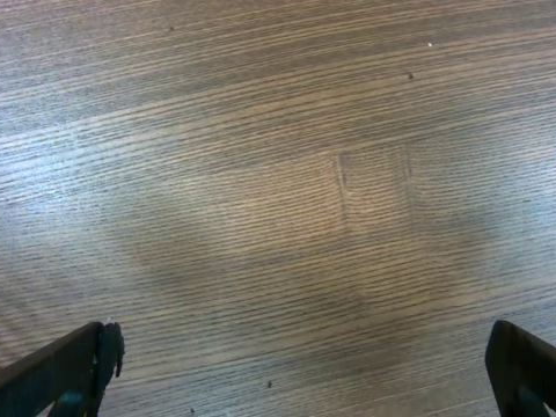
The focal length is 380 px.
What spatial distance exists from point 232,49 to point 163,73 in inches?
1.44

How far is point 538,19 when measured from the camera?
7.80 inches

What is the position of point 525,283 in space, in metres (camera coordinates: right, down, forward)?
(0.139, 0.042, 0.201)

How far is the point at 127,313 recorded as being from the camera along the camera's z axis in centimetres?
19.3

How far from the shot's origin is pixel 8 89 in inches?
7.45

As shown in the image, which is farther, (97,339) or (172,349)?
(172,349)

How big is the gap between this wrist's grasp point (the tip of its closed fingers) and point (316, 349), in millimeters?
111

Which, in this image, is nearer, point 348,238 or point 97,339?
point 97,339

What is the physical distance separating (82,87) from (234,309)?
0.441 feet

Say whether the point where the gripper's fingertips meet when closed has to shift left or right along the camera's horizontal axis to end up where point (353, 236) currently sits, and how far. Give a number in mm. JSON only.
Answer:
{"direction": "right", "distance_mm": 35}

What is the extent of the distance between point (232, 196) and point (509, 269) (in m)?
0.157

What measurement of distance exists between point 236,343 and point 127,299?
0.195 feet

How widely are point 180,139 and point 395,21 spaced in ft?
0.423

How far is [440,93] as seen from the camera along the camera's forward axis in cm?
19.7

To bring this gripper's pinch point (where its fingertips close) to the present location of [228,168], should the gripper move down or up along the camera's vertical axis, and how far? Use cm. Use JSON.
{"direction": "up", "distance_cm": 5.4}

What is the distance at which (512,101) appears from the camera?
199 mm

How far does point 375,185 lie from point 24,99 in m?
0.180

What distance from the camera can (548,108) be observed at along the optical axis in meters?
0.199

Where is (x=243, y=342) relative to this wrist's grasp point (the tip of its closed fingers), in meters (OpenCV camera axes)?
(-0.022, 0.035, 0.101)

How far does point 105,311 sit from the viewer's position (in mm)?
193

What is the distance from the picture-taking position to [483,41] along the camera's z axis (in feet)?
0.647

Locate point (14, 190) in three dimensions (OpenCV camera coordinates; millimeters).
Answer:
(-129, -9, 190)

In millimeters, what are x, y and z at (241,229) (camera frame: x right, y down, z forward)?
(-18, 11, 195)

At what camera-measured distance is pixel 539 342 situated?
7.5 cm
